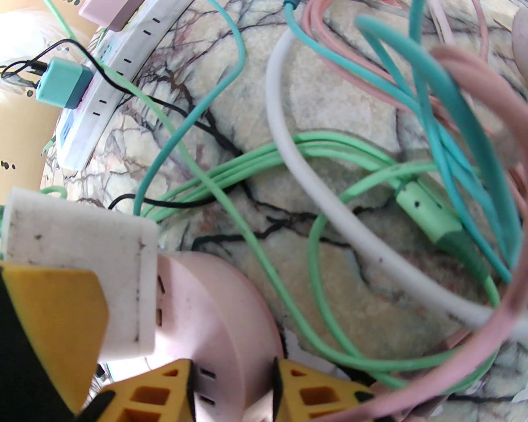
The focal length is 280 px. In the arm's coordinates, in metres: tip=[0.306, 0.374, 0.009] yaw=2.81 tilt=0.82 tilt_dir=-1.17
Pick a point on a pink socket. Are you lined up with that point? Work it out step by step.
Pink socket: at (214, 312)
Going straight down, the gripper lands at: (244, 351)
Gap right in the picture ≈ -0.006 m
Gap up in the picture ≈ 0.016 m
Picture right, in the arm's axes = (cos(yaw), sin(yaw)) = (cos(2.81), sin(2.81)) = (-0.946, 0.326)
Picture up, in the arm's axes = (-sin(yaw), cos(yaw)) = (-0.326, -0.946)
Move = gap right × picture right + gap up × picture up = -0.006 × (-0.946, 0.326) + 0.016 × (-0.326, -0.946) = (0.000, -0.017) m
Target = tip + move = (0.306, 0.374) + (0.000, -0.017) = (0.306, 0.357) m
Length of the move = √(0.000² + (-0.017)²) = 0.017 m
Lined up (within 0.02 m)? 0.017 < 0.02, so yes
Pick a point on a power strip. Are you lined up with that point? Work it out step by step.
Power strip: at (140, 37)
Going straight down, the gripper lands at: (244, 351)
Gap right in the picture ≈ -0.104 m
Gap up in the picture ≈ 0.200 m
Picture right, in the arm's axes = (cos(yaw), sin(yaw)) = (cos(2.81), sin(2.81)) = (-0.946, 0.326)
Picture up, in the arm's axes = (-sin(yaw), cos(yaw)) = (-0.326, -0.946)
Move = gap right × picture right + gap up × picture up = -0.104 × (-0.946, 0.326) + 0.200 × (-0.326, -0.946) = (0.033, -0.223) m
Target = tip + move = (0.306, 0.374) + (0.033, -0.223) = (0.339, 0.151) m
Length of the move = √(0.033² + (-0.223)²) = 0.225 m
Lined up (within 0.02 m)? 0.225 ≥ 0.02, so no
